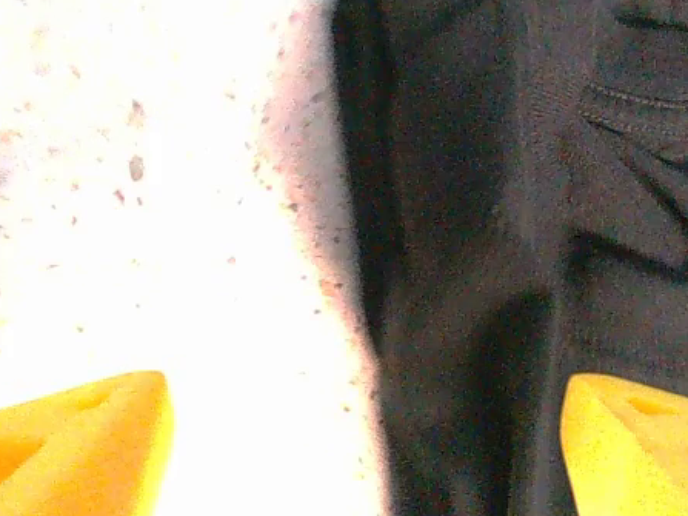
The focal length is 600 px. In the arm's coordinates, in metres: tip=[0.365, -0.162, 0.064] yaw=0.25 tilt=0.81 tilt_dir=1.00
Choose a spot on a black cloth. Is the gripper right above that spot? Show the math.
Black cloth: pixel (484, 73)
Where the gripper would land: (229, 345)
Offset right in the picture ≈ 0.046 m
Offset up in the picture ≈ 0.062 m
Picture right, in the arm's axes = (cos(yaw), sin(yaw)) = (cos(0.25), sin(0.25)) = (0.969, 0.247)
Picture up, in the arm's axes = (-sin(yaw), cos(yaw)) = (-0.247, 0.969)
Move = offset right * picture right + offset up * picture up = 0.046 * (0.969, 0.247) + 0.062 * (-0.247, 0.969) = (0.029, 0.071) m
Target = tip + move = (0.365, -0.162) + (0.029, 0.071) = (0.394, -0.091) m
Distance to move = sqrt(0.029^2 + 0.071^2) = 0.077 m
Lined up (within 0.02 m)? 0.077 >= 0.02, so no
